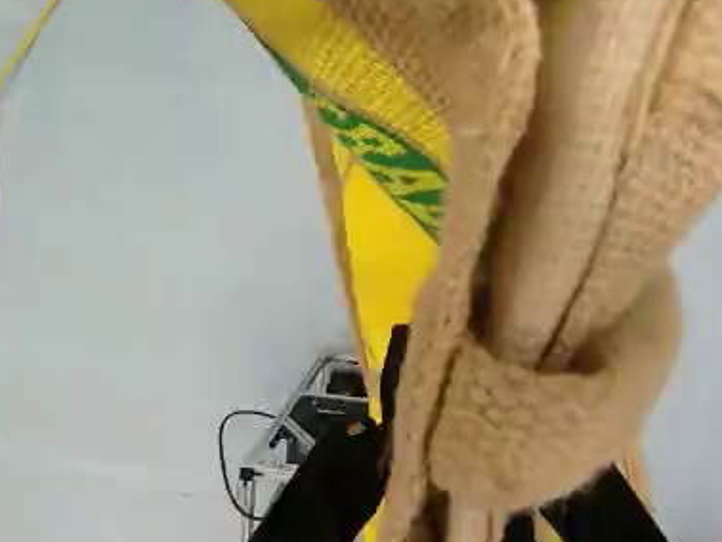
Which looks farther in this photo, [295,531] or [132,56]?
[132,56]

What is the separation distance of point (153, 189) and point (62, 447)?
76.6 centimetres

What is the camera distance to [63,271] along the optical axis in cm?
137.4

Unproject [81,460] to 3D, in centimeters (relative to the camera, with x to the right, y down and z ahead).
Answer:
(-74.5, 51.3, 147.4)

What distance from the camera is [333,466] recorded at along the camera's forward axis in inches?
4.91

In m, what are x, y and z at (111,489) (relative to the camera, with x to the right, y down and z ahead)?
(-0.667, 0.596, 1.475)

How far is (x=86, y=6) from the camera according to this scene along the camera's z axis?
4.013ft

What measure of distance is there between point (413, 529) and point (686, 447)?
145.1 centimetres

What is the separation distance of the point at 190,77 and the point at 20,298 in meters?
0.745

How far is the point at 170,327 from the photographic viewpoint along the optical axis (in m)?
1.351

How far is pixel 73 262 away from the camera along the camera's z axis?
1363 mm

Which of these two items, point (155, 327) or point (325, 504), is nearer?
point (325, 504)

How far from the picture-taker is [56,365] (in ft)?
4.692

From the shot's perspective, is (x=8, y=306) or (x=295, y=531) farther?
(x=8, y=306)

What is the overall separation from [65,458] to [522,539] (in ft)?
5.481

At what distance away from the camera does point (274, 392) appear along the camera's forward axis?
4.373ft

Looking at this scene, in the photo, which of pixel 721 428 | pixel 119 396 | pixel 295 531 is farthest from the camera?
pixel 119 396

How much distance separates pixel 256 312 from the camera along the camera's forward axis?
1.300 metres

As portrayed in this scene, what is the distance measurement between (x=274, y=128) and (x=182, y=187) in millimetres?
282

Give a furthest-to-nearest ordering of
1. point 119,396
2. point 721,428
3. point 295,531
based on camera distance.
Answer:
1. point 119,396
2. point 721,428
3. point 295,531

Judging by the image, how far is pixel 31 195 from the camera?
4.423ft

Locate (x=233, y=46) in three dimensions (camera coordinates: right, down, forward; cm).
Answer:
(-30.7, -55.7, 117.6)

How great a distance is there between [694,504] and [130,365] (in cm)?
160.2
